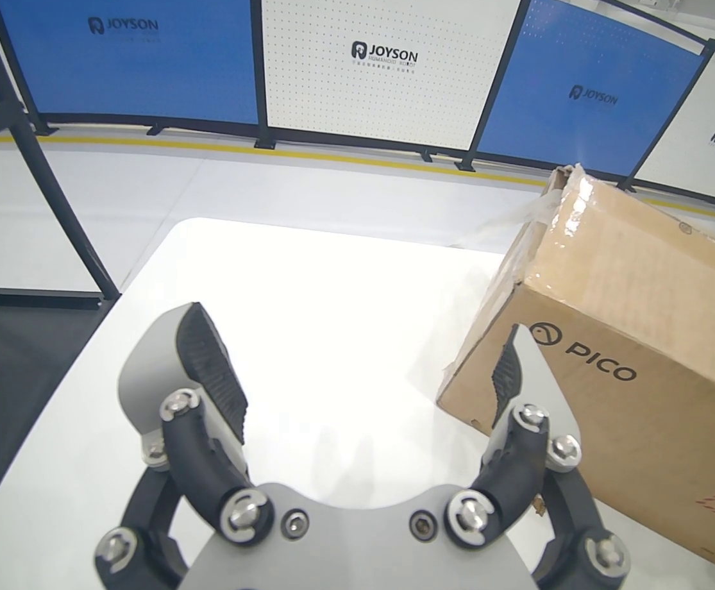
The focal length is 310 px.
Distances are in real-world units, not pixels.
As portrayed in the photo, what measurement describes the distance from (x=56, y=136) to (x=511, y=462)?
9.182 feet

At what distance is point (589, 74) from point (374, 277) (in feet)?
8.43

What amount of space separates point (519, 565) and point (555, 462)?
0.101 ft

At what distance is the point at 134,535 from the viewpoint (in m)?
0.06

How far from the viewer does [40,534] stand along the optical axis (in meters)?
0.18

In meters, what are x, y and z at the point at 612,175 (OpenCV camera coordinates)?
(2.073, -0.981, 2.421)

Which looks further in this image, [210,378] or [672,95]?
[672,95]

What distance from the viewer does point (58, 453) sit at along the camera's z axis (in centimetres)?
22.2

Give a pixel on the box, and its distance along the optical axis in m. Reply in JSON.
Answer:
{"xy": [633, 356], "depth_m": 0.162}

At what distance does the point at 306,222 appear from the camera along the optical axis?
1.54 meters

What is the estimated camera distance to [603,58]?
185.8 centimetres

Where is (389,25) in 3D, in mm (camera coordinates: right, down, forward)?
(177, -1526, 1731)

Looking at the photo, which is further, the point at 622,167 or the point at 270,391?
the point at 622,167

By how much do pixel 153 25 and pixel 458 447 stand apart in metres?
2.39

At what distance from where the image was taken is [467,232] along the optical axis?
1.70 m

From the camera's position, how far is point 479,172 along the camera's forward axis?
90.07 inches

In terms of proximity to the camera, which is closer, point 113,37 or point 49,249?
point 49,249

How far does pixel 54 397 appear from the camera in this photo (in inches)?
9.95
